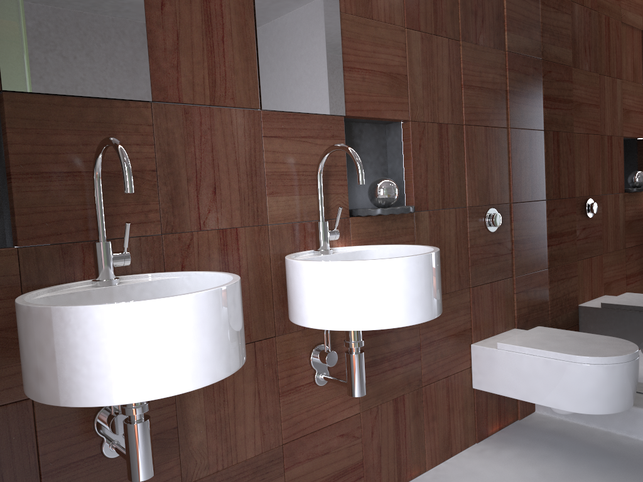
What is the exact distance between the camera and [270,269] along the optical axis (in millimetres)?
1568

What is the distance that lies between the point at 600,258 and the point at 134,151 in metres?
2.00

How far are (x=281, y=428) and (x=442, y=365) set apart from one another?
752mm

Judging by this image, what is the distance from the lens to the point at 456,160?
6.97 feet

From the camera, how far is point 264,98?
154cm

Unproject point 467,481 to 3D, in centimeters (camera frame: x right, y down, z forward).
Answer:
(51, 84, 196)

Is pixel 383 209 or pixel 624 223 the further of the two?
pixel 624 223

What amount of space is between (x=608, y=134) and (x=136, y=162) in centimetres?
195

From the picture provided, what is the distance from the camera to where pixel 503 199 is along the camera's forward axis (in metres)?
2.34

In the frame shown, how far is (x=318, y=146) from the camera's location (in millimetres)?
1671

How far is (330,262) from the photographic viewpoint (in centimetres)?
132

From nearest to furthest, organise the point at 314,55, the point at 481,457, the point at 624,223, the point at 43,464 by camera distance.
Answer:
the point at 43,464
the point at 314,55
the point at 481,457
the point at 624,223

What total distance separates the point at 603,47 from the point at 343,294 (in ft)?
5.80

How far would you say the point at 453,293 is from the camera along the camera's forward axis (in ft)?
6.97

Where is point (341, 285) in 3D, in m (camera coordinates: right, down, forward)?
(0.05, 0.11, 1.31)

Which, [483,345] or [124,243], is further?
[483,345]

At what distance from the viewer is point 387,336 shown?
6.19 feet

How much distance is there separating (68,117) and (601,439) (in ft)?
7.28

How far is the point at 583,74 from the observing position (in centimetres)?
239

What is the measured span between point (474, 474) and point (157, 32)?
69.7 inches

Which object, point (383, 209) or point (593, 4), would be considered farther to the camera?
point (593, 4)

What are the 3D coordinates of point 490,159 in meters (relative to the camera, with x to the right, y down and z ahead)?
(0.69, -0.33, 2.27)

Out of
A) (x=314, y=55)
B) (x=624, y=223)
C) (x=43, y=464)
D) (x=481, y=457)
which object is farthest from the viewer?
(x=624, y=223)
